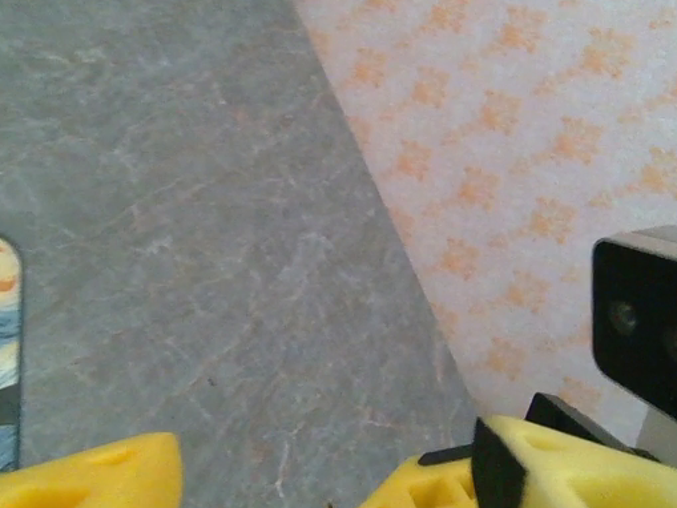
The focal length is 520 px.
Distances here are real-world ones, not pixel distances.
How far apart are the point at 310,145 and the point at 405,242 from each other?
0.216 meters

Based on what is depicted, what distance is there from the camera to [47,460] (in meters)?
0.263

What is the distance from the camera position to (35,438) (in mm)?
262

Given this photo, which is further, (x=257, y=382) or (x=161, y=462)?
(x=257, y=382)

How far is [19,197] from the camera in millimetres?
302

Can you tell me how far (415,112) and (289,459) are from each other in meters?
0.471

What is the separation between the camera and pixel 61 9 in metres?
0.378

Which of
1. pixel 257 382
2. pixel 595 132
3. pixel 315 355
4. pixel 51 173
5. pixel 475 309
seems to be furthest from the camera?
pixel 475 309

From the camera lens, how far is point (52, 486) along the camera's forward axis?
2.76 inches

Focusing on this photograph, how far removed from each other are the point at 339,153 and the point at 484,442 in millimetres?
555

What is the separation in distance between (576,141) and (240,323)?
1.416 ft

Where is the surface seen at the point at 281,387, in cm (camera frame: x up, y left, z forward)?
(-10.5, 4.5, 41.0)

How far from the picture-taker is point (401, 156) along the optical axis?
706 millimetres

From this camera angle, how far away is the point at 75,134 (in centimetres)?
34.8

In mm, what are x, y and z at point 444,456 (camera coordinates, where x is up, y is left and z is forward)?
(-55, -29, 144)

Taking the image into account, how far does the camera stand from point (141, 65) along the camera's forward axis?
1.384 ft

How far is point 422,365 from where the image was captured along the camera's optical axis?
586mm

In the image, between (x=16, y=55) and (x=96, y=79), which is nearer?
(x=16, y=55)

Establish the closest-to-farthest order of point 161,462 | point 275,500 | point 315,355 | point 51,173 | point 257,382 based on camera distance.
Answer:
point 161,462, point 51,173, point 275,500, point 257,382, point 315,355

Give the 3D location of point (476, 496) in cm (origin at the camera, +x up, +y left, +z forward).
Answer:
(-4.3, -2.5, 9.4)

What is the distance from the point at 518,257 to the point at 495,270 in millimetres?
33

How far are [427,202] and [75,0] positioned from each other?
46.1 centimetres

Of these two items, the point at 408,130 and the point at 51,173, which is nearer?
the point at 51,173
